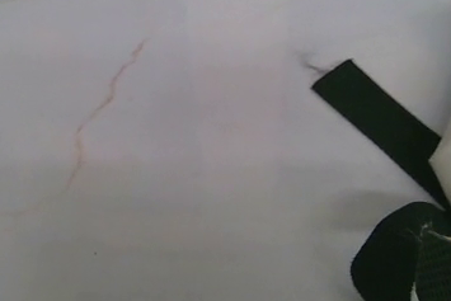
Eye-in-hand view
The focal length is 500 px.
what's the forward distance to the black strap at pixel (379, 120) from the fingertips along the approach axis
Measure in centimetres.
The black strap at pixel (379, 120): 12.6 centimetres.
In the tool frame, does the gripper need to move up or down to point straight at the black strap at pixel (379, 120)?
Shift down.
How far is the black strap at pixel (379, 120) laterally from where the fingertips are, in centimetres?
Maybe 9.4 centimetres right.
